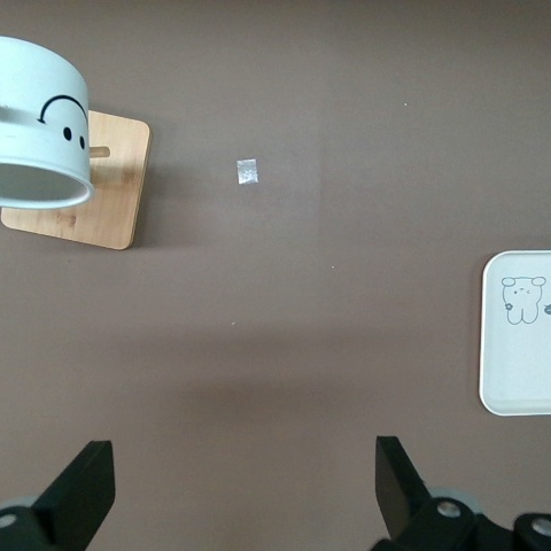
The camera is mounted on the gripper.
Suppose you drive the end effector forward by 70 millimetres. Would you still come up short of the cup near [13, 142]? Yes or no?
yes
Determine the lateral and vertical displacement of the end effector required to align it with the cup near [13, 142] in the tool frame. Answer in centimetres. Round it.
left: 15 centimetres, up: 14 centimetres
